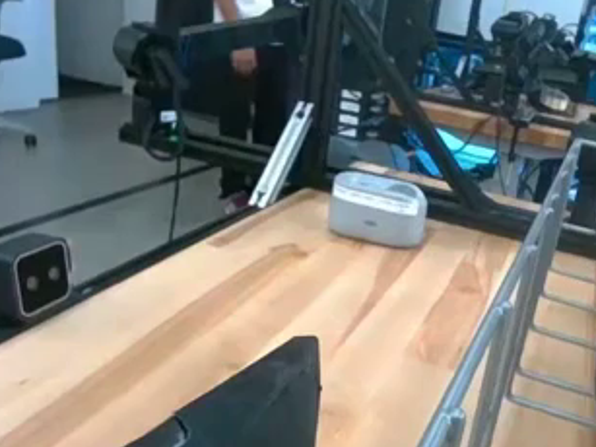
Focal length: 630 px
range to the point at [323, 424]	38.1 centimeters
front-most of the point at [305, 253], the point at [408, 403]	the point at [408, 403]
the point at [585, 199]/the point at [212, 329] closer to camera	the point at [212, 329]
camera depth of the point at [111, 317]	48.5 centimeters
distance the point at [408, 403] to the point at [585, 199]	41.6 centimeters
depth of the point at [63, 269]	47.8 centimeters
